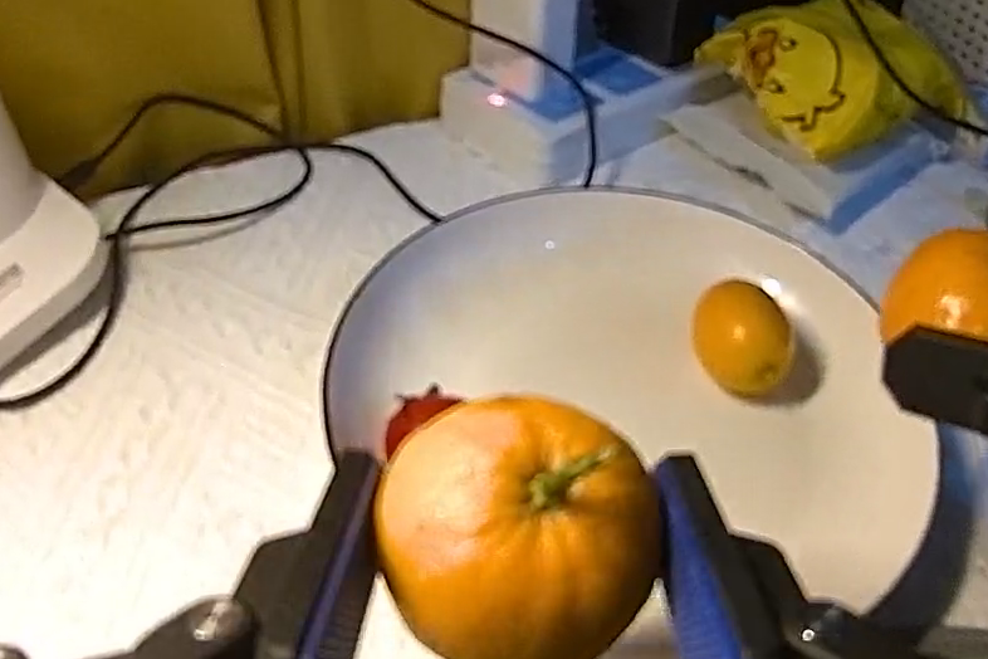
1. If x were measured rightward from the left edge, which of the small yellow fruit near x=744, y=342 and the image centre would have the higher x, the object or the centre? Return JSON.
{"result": "the object"}
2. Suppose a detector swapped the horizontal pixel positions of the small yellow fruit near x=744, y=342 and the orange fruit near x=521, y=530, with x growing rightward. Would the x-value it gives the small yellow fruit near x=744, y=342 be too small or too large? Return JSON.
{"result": "too small"}
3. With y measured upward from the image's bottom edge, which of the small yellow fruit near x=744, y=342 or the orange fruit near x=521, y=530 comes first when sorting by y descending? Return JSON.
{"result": "the small yellow fruit"}
